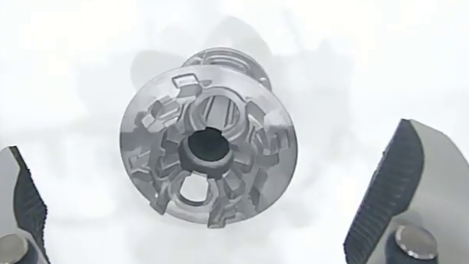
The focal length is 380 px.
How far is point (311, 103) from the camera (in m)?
0.168
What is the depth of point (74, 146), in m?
0.193
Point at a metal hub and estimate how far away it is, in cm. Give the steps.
Pixel: (208, 141)
Edge pixels: (137, 187), (280, 101)
Apparent span = √((280 − 137)² + (187 − 101)²) = 167 px
Actual span ≈ 5.2 cm
Depth = focal length × actual span / apparent span = 380 × 5.2 / 167 = 11.8 cm
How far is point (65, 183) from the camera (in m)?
0.203
